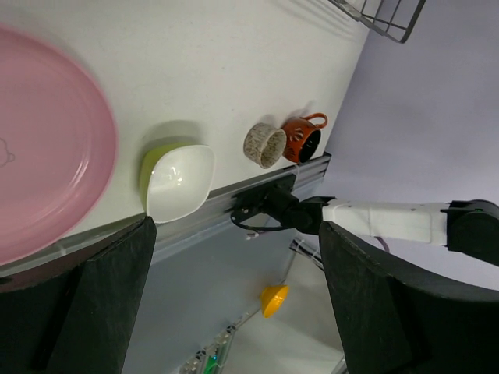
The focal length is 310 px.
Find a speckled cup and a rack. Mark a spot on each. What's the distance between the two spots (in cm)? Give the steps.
Speckled cup: at (266, 140), depth: about 48.5 cm
Rack: at (392, 19), depth: about 58.4 cm
Difference across the image: about 35.6 cm
Depth difference = 58.4 - 48.5 = 9.9 cm
Straight-line distance = sqrt(difference across the image^2 + depth difference^2) = sqrt(35.6^2 + 9.9^2) = 37.0 cm
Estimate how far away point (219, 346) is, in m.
0.905
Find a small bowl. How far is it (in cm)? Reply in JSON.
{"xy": [177, 171], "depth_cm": 41.6}
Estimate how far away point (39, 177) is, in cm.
27.9
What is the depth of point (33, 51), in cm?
22.4
